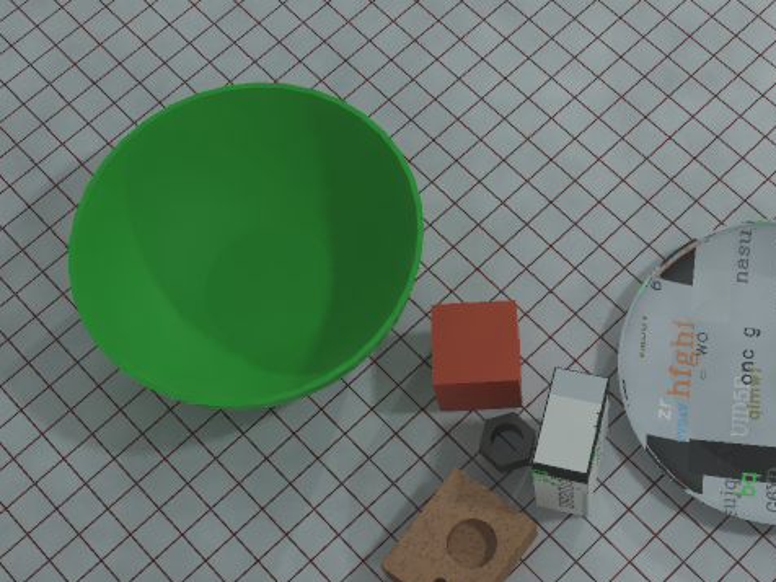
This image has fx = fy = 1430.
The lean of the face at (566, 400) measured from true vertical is 90 deg.
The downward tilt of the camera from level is 66 deg.
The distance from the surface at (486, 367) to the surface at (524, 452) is 4.9 centimeters.
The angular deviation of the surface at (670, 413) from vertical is 75 deg.
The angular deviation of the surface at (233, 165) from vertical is 41 deg.
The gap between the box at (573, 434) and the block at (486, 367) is 1.9 centimeters.
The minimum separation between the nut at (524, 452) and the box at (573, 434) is 0.9 centimeters.
